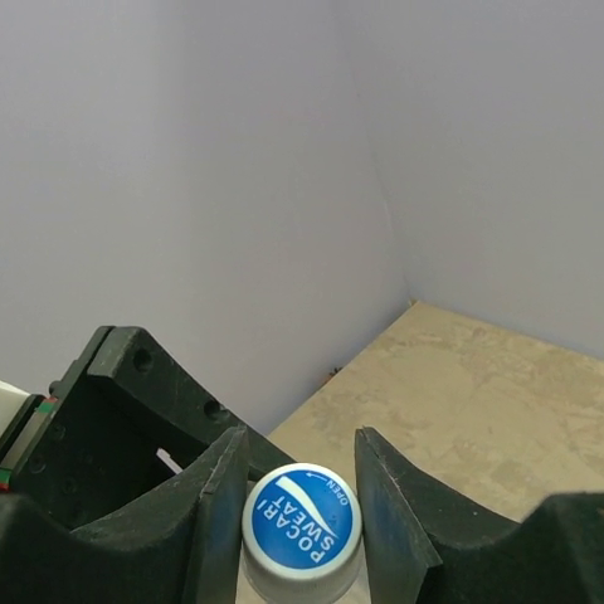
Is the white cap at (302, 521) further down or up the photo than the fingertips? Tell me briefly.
The white cap at (302, 521) is further down in the photo.
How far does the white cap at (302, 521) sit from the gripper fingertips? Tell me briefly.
Distance from the claw tips to the white cap at (302, 521) is estimated at 2.3 centimeters.
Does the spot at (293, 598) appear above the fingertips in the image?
No.
